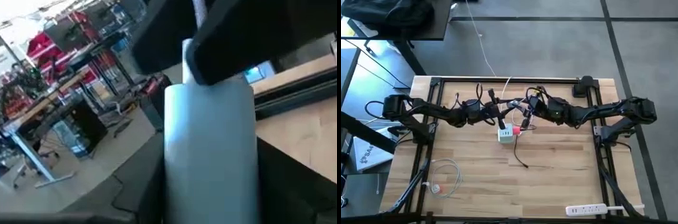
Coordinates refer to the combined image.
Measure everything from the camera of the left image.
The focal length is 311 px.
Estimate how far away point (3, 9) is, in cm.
431.6
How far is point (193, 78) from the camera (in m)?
0.09
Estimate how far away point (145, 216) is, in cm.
6.6
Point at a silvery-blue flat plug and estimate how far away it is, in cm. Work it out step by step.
Pixel: (209, 159)
Edges: (165, 166), (257, 162)
Size in the image = √((257 − 165)² + (166 − 162)²) = 92 px
Real size ≈ 2.6 cm
Distance = focal length × real size / size in the image = 311 × 2.6 / 92 = 8.8 cm
